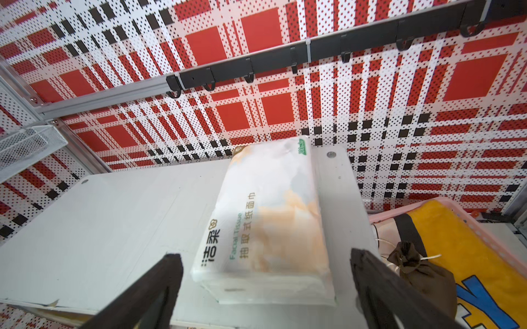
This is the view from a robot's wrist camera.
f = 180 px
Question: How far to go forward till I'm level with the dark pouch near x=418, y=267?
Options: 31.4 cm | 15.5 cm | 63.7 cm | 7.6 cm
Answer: 15.5 cm

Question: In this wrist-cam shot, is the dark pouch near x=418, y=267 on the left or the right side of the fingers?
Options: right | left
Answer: right

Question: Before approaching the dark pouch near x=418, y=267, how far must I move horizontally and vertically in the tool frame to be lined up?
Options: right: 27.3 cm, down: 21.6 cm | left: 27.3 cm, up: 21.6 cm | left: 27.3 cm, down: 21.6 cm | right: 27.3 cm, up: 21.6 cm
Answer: right: 27.3 cm, down: 21.6 cm

